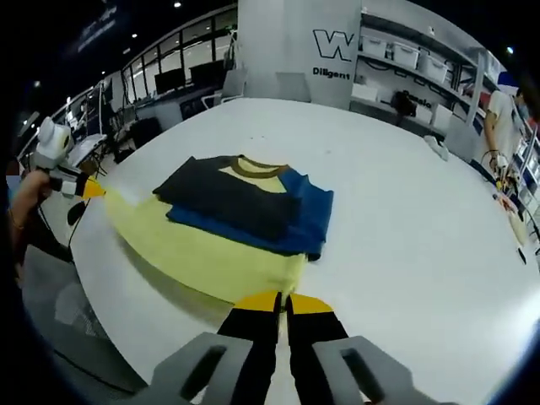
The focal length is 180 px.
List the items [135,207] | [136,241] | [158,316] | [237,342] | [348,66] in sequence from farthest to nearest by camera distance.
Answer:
[348,66] → [135,207] → [136,241] → [158,316] → [237,342]

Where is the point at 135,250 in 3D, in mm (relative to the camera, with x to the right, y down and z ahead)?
(-236, 64, 214)

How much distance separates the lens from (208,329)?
0.543 feet

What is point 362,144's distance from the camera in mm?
504

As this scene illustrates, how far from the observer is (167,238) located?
0.819 ft

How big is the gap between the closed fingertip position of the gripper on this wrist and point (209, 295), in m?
0.13

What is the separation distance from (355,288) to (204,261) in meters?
0.21

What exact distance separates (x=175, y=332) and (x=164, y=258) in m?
0.11

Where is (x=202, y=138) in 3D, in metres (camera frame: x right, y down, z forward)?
(-0.257, -0.241, 0.518)

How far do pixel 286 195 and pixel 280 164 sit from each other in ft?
0.37

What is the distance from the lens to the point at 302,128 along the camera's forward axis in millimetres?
564

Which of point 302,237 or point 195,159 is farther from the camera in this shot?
point 195,159

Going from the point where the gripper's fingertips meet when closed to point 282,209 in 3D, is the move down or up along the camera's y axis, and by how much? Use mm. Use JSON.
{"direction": "up", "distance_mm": 58}

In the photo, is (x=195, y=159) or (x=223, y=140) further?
(x=223, y=140)

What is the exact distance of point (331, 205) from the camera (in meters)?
0.29

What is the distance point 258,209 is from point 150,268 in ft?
0.67

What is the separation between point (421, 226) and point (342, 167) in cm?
22.9

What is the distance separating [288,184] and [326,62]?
2.49 m

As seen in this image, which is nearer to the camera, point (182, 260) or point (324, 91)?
point (182, 260)

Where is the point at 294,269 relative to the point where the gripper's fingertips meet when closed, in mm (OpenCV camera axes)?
(8, 20, 92)

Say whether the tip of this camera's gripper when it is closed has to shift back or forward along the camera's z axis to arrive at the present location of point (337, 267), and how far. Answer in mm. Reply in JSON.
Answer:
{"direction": "forward", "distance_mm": 100}

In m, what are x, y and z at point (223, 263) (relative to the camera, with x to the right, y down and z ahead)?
(-0.078, 0.072, 0.228)

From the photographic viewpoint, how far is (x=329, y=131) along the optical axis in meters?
0.56

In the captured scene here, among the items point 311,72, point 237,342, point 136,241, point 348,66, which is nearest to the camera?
point 237,342

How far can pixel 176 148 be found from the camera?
0.48 m

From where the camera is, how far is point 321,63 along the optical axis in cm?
176.6

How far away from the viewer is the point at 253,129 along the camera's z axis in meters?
0.55
